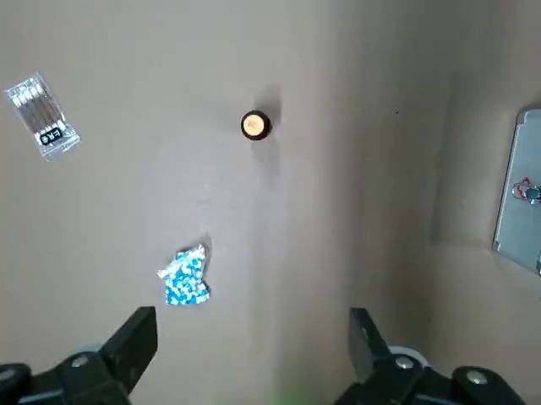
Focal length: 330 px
Prompt: The spot at x=439, y=300 — depth? In metres, please. Roughly is fine. Number only.
Response: 0.63

Prompt: Which object lies further away from the lens, the spot at x=352, y=348 or the spot at x=370, y=48?
Response: spot at x=370, y=48

Prompt: Give me the depth of the spot at x=86, y=92. In metres, please. Roughly is fine. Number only.
Response: 0.56

